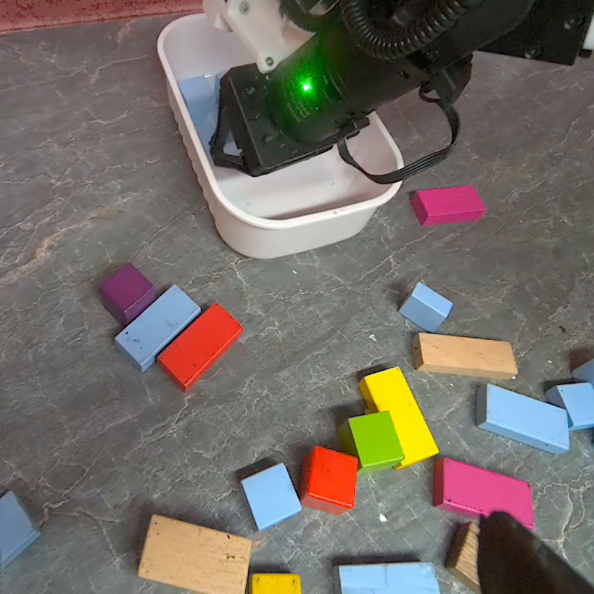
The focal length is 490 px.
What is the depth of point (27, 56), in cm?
51.1
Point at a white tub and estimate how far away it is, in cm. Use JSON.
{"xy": [303, 191], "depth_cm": 45.5}
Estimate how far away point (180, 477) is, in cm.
32.1
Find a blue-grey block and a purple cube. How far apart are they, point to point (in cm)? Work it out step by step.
Blue-grey block: at (511, 415), depth ≈ 35.2 cm
Purple cube: at (129, 291), depth ≈ 35.3 cm
Gap across the image ≈ 28.8 cm
Depth gap = 35.3 − 35.2 = 0.1 cm
Distance = √(gap across the image² + depth gap²) = √(28.8² + 0.1²) = 28.8 cm
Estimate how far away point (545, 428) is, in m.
0.351
